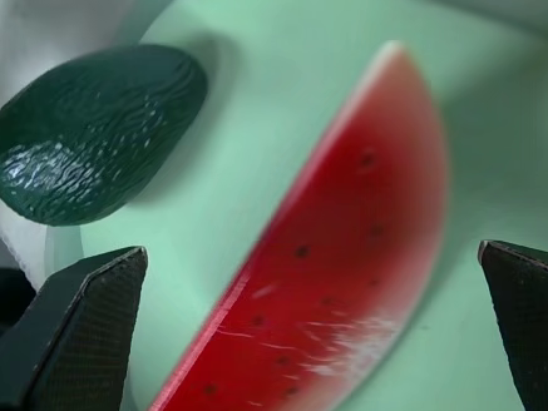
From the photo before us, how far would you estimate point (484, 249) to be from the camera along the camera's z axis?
9.9 centimetres

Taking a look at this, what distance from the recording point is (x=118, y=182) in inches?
6.98

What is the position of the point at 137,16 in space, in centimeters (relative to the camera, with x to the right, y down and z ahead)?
(-6.0, -8.2, 21.6)

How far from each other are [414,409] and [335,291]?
1.96 inches

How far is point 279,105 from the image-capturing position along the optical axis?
171mm

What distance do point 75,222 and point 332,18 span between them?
0.117m

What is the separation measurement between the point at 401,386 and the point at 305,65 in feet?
0.343

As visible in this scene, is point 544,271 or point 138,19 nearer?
point 544,271

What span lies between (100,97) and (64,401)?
0.424ft

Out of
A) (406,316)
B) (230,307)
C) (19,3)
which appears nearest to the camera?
(230,307)

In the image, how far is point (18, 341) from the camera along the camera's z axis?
63mm

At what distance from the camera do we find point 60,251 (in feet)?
0.788

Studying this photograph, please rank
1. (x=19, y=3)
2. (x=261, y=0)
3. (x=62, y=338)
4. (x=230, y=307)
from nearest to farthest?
(x=62, y=338), (x=230, y=307), (x=261, y=0), (x=19, y=3)

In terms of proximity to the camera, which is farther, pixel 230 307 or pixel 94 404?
pixel 230 307

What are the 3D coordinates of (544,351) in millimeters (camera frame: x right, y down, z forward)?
(43, 23, 78)

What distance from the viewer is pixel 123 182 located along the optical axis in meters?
0.178

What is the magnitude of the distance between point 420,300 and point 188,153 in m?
0.103

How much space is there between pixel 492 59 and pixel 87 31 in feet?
0.633

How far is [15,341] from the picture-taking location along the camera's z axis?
2.47 inches

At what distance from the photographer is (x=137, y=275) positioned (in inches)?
3.73

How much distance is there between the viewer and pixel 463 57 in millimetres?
138

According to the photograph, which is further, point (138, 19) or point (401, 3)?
point (138, 19)

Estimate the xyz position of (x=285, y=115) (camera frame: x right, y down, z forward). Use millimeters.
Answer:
(4, -31, 170)
